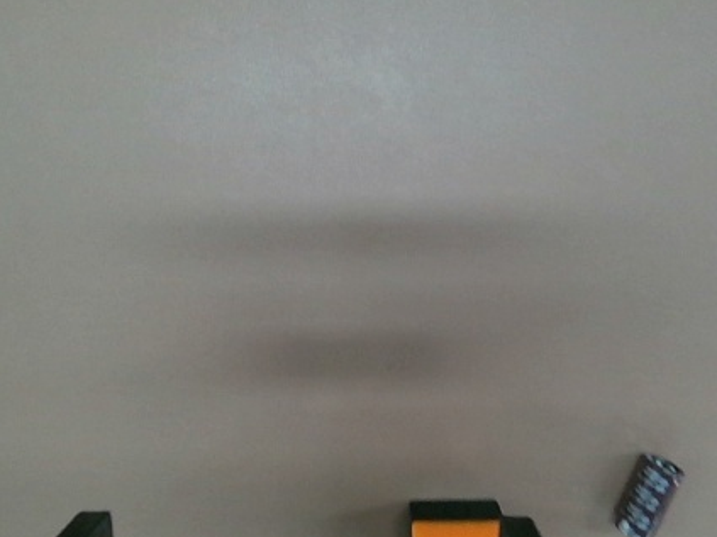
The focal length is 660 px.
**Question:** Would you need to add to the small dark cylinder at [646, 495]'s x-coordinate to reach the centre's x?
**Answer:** no

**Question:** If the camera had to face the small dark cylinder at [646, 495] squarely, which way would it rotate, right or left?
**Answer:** right

